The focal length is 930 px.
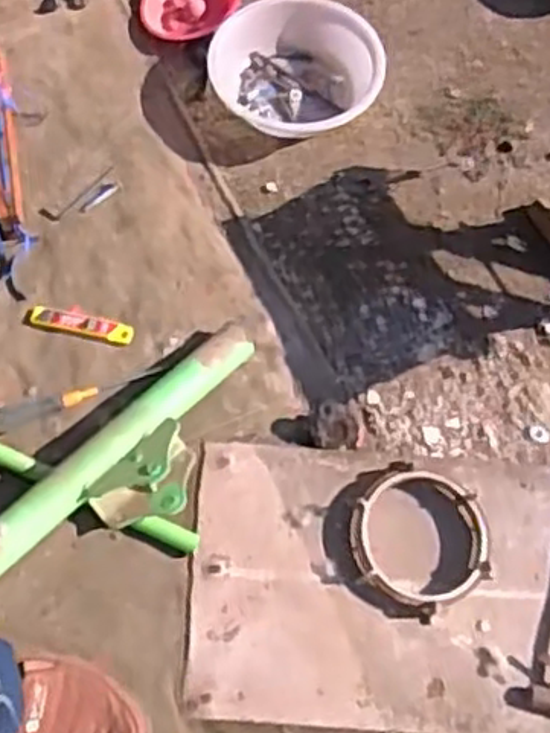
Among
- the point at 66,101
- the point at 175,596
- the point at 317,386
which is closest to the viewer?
the point at 175,596

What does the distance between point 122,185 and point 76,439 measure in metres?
0.376

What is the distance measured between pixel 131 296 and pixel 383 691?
0.544m

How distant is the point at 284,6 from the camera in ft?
4.401

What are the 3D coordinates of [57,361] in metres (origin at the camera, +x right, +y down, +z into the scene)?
(-0.279, -0.007, 1.186)

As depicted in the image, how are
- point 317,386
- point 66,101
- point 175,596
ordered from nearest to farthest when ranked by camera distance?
point 175,596
point 317,386
point 66,101

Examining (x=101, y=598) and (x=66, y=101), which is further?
(x=66, y=101)

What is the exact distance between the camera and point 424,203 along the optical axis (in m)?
1.288

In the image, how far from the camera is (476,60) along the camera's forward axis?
4.480 feet

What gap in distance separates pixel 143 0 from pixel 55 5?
14.2 centimetres

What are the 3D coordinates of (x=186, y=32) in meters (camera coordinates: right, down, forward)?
(-0.134, -0.510, 1.367)

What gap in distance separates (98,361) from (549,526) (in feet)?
1.868

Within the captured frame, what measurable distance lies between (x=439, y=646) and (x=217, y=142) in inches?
28.31

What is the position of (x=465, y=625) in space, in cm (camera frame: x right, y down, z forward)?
(20.7, 27.9, 110.0)

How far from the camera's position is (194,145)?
4.360ft

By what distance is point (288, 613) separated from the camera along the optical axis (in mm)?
1091

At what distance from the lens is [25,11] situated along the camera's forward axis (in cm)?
137.7

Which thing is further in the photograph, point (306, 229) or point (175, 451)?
point (306, 229)

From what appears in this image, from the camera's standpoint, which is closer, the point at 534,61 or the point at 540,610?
the point at 540,610

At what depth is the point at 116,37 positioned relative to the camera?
137.1 centimetres

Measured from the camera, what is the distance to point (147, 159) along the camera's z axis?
1312mm

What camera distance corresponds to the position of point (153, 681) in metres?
1.061

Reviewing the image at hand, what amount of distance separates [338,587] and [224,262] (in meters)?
0.432
